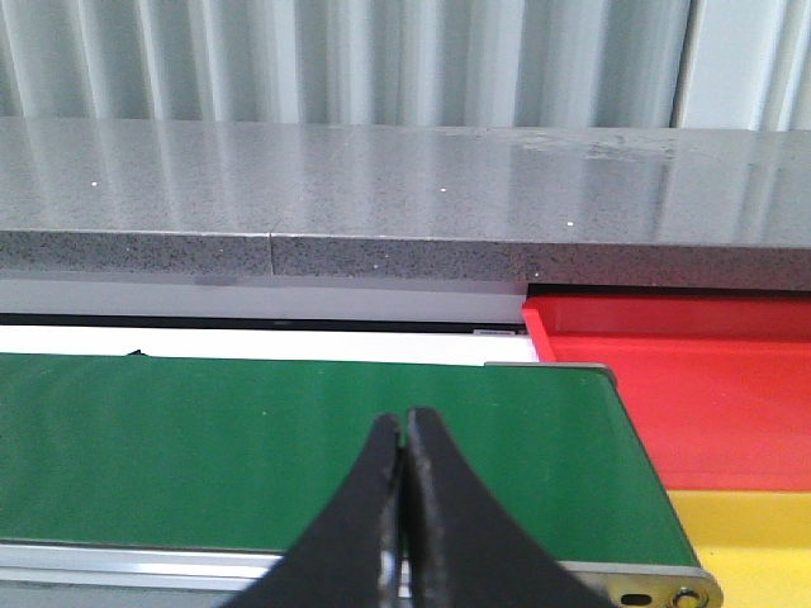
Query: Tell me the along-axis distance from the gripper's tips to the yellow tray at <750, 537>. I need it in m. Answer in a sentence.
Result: Counting only the direction the gripper points, the yellow tray at <750, 537> is ahead of the jaw tips by 0.170 m.
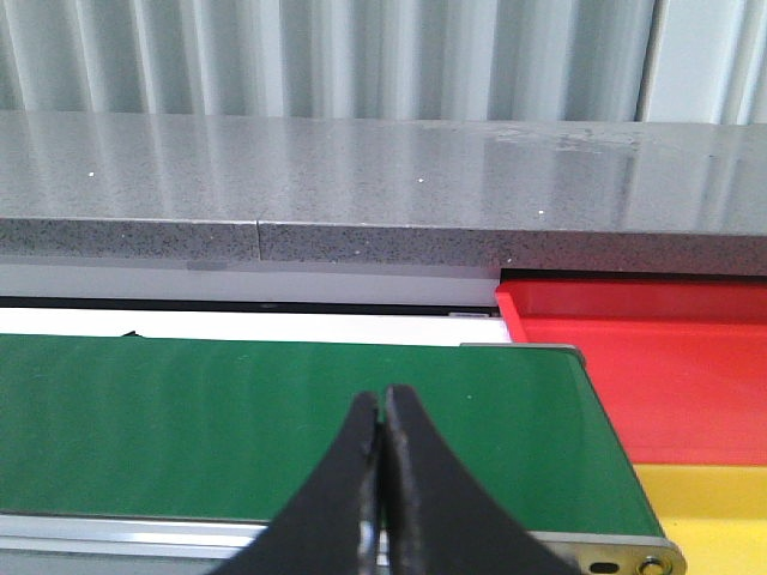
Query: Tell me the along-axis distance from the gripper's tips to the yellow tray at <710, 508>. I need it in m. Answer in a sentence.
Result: Counting only the direction the gripper points, the yellow tray at <710, 508> is ahead of the jaw tips by 0.171 m.
